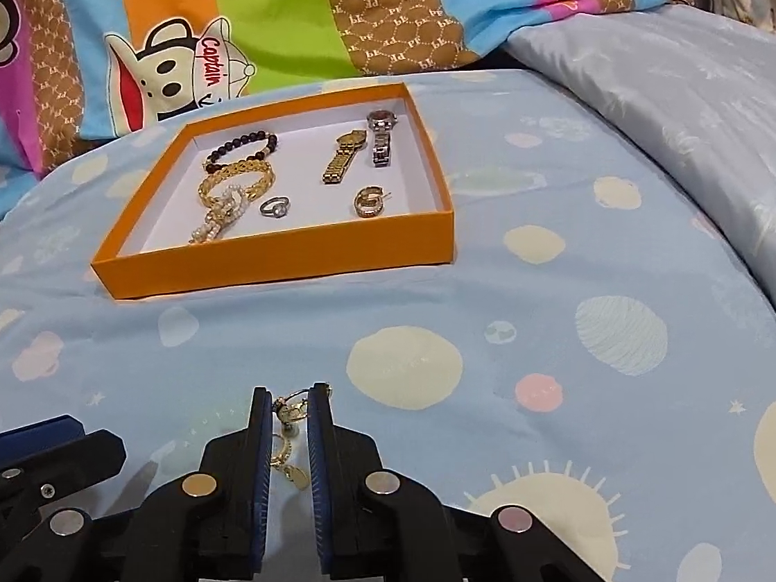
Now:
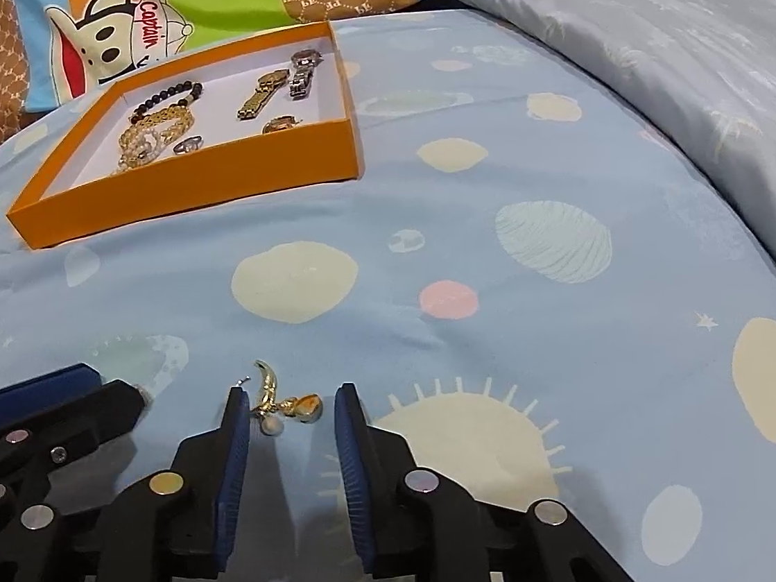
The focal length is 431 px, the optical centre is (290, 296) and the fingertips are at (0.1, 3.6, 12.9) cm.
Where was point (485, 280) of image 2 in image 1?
[568, 375]
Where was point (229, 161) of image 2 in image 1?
[332, 240]
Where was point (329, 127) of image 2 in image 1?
[432, 217]
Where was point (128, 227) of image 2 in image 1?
[224, 290]
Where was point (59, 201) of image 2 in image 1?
[151, 258]
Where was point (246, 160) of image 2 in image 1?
[348, 240]
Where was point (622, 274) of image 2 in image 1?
[674, 364]
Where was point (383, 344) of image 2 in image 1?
[487, 431]
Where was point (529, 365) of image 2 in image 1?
[603, 450]
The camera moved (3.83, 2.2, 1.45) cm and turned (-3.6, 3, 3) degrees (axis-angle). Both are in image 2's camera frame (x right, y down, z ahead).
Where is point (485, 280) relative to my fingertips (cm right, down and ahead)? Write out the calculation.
Same point in image 1: (568, 375)
Lens distortion: too large to triangulate
Depth ≈ 14.1 cm
Right of the camera ≈ 6.8 cm
Down from the camera ≈ -0.6 cm
From the fingertips = (right, down, depth) - fingertips = (6.8, -0.6, 14.1) - (0.1, 3.6, 12.9) = (6.7, -4.2, 1.2) cm
Between the fingers? no
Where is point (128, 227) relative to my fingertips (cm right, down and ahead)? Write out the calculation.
Same point in image 1: (224, 290)
Lens distortion: too large to triangulate
Depth ≈ 22.1 cm
Right of the camera ≈ -8.8 cm
Down from the camera ≈ -3.8 cm
From the fingertips = (right, down, depth) - fingertips = (-8.8, -3.8, 22.1) - (0.1, 3.6, 12.9) = (-8.9, -7.4, 9.2) cm
Between the fingers? no
